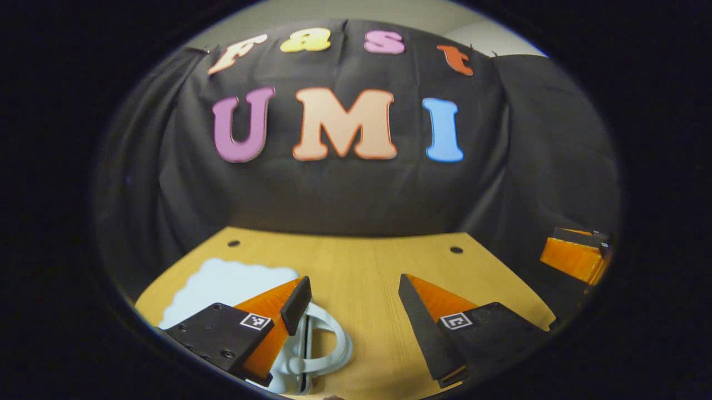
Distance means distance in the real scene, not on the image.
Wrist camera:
the point at column 480, row 168–the point at column 282, row 257 distance: 83.9cm.
the point at column 307, row 184–the point at column 241, row 240 distance: 37.9cm.
the point at column 316, row 207–the point at column 422, row 169 distance: 41.7cm.
